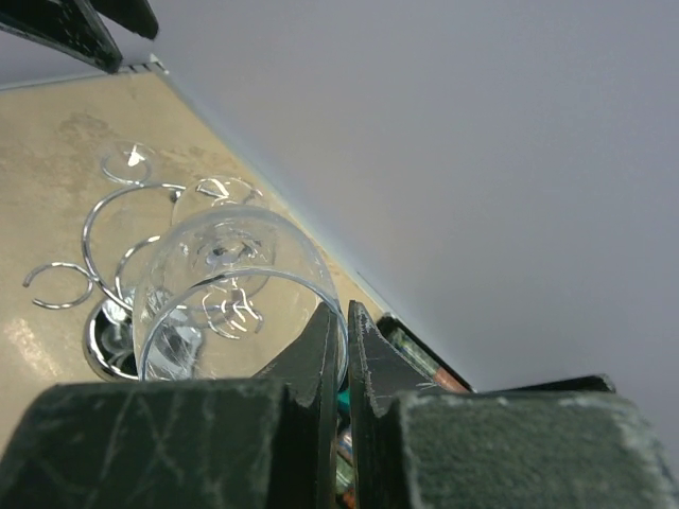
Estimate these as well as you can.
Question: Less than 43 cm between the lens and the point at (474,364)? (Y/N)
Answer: N

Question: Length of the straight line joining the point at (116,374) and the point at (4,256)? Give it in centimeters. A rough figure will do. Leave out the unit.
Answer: 22

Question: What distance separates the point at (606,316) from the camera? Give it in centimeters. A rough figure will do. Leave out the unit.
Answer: 56

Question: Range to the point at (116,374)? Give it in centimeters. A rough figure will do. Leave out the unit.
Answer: 50

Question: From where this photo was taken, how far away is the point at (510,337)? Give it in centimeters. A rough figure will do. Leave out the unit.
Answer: 67

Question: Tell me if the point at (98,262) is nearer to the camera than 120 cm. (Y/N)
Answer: Y

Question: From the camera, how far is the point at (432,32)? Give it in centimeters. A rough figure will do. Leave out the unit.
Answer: 53

